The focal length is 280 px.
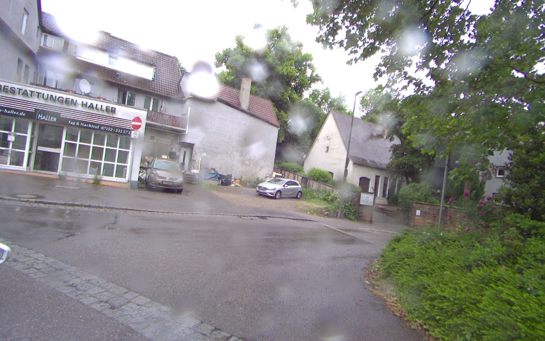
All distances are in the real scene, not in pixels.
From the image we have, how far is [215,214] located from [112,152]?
6.66 meters

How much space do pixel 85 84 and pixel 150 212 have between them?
1674 centimetres

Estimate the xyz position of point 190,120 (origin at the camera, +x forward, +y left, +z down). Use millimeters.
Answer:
(24525, 7337, -4861)

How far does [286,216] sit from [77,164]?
10191 mm

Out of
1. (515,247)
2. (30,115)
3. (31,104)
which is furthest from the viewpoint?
(31,104)

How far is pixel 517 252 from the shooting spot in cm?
353

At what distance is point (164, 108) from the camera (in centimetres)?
2437

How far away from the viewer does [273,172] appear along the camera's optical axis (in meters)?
32.1

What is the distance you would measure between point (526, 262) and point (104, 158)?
48.2 feet

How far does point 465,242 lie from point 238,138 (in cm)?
2338

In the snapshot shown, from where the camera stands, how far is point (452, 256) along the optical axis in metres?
4.19

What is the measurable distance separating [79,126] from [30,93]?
237 cm

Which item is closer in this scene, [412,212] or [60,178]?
[60,178]

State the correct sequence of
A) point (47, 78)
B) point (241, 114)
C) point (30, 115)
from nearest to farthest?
point (30, 115), point (47, 78), point (241, 114)

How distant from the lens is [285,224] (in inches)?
464

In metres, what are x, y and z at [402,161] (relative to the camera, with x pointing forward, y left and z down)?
(28.07, -12.92, -1.63)

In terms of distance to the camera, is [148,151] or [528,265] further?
[148,151]

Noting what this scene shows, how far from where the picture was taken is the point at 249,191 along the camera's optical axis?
2313 cm

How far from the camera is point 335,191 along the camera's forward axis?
70.9 feet

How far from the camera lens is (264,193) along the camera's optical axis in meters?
20.0

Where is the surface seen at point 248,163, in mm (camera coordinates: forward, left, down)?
(27463, 2496, -1372)

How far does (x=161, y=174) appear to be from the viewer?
578 inches
